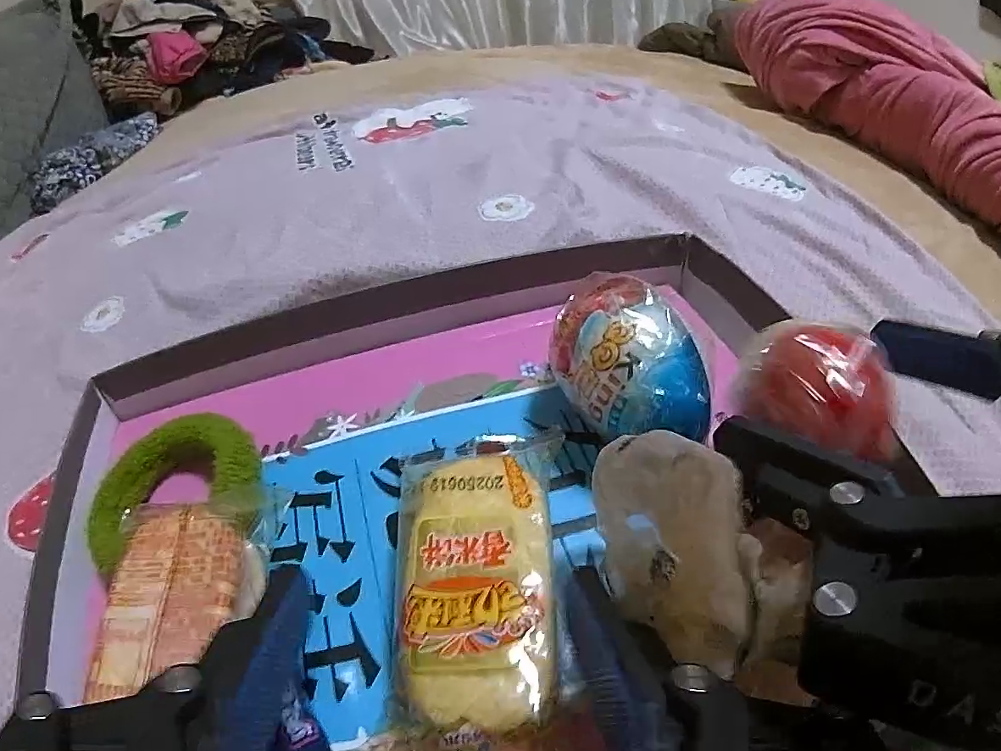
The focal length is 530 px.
1. Is it untrue that the orange snack pack @ column 161, row 605 is not right of the yellow rice-cake pack @ column 475, row 587?
A. no
B. yes
A. no
2. Suppose the robot spins its wrist half a turn around the camera's viewing axis. Would the yellow rice-cake pack @ column 475, row 587 then appear right or left of the orange snack pack @ column 161, row 605?
A. right
B. left
B. left
